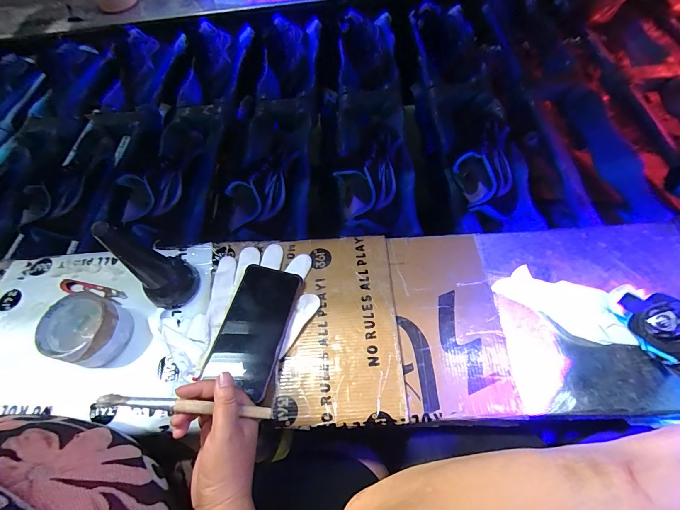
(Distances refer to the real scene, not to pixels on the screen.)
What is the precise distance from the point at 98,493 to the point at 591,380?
1.644ft

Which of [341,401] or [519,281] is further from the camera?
[519,281]

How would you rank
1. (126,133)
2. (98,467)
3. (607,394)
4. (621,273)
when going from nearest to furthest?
(98,467)
(607,394)
(621,273)
(126,133)

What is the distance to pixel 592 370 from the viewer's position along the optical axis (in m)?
0.375

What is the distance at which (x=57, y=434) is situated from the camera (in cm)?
30.7

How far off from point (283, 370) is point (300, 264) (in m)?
0.143

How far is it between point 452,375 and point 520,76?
67.2 cm

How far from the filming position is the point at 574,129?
75.0cm

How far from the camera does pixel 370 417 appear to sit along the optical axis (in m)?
0.365

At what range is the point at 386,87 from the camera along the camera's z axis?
0.717 meters

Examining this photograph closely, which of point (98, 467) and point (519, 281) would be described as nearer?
point (98, 467)

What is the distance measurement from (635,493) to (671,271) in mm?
374

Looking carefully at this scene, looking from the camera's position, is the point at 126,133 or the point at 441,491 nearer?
the point at 441,491

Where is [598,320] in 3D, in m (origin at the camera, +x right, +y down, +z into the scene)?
(0.310, 0.079, 0.391)

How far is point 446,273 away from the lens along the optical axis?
447mm

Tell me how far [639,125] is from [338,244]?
2.553 ft

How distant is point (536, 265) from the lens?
0.444m

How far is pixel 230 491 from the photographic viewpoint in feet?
0.947

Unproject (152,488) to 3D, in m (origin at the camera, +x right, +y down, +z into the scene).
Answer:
(-0.177, 0.220, 0.308)

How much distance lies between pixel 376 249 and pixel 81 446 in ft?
1.263

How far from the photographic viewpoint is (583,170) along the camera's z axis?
72.6 centimetres

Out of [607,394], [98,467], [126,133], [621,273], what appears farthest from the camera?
[126,133]

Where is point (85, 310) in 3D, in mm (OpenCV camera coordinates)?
(-345, 75, 443)
